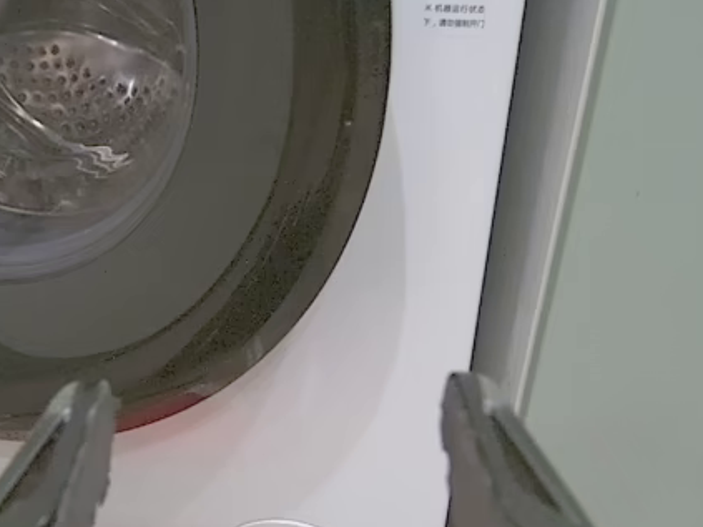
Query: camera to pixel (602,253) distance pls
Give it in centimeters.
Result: I'd say 46.4 cm.
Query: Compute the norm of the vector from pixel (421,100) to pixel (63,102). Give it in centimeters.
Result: Around 20.7 cm, point to point.
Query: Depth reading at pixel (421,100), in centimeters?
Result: About 41.7 cm from the camera.
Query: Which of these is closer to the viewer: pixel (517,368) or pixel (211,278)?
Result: Pixel (211,278), I think.
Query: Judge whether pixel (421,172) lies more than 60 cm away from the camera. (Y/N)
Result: N
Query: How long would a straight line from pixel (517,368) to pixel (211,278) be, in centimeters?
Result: About 19.9 cm, straight-line.
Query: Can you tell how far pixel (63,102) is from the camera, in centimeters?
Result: Close to 46.1 cm.
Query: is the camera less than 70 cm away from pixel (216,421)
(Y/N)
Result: Y
